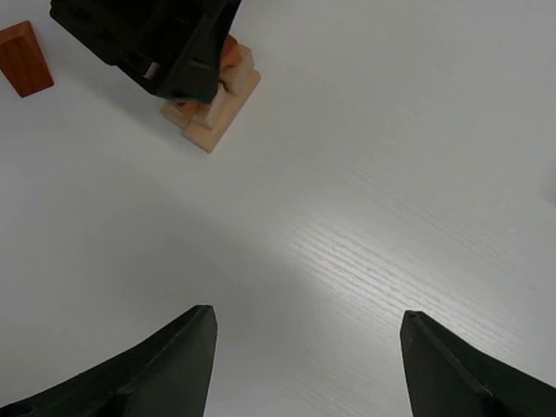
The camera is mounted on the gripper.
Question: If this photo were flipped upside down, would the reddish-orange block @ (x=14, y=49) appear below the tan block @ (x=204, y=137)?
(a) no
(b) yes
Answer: b

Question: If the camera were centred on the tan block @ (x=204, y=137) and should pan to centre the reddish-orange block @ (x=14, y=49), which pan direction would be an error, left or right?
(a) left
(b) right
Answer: b

